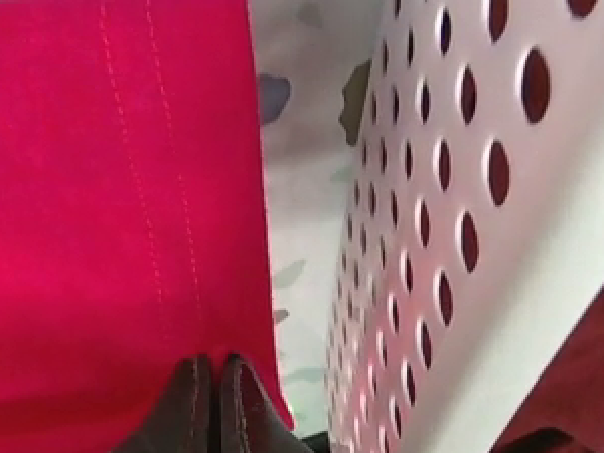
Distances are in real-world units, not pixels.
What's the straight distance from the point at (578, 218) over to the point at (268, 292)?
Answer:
Approximately 93 mm.
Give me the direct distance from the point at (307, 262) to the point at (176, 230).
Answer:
I get 65 mm.
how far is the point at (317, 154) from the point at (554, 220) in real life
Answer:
109 mm or so.
